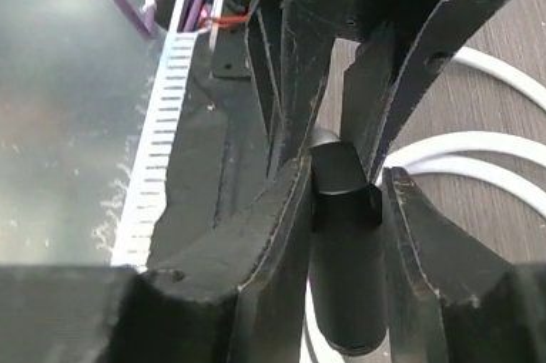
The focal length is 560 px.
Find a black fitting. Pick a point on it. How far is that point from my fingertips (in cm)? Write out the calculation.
Where the fingertips would meet: pixel (345, 179), depth ≈ 14.9 cm
Black fitting: pixel (345, 254), depth ≈ 14.4 cm
Ahead = object depth − fingertip depth = 14.4 − 14.9 = -0.5 cm
Right of the fingertips ≈ 0.0 cm
Down from the fingertips ≈ 1.9 cm
Straight-line distance = √(ahead² + right² + down²) = √((-0.5)² + 0.0² + 1.9²) = 2.0 cm
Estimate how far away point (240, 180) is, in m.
0.42
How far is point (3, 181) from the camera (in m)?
0.42
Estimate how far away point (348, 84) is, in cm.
24.2
